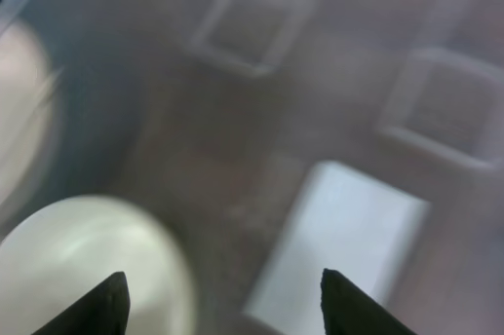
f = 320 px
| forward distance from the fingertips along the approach axis to the round cream shallow bowl at 91,237 (centimeters) | 10 |
| the round cream shallow bowl at 91,237 left or right of hand | left |
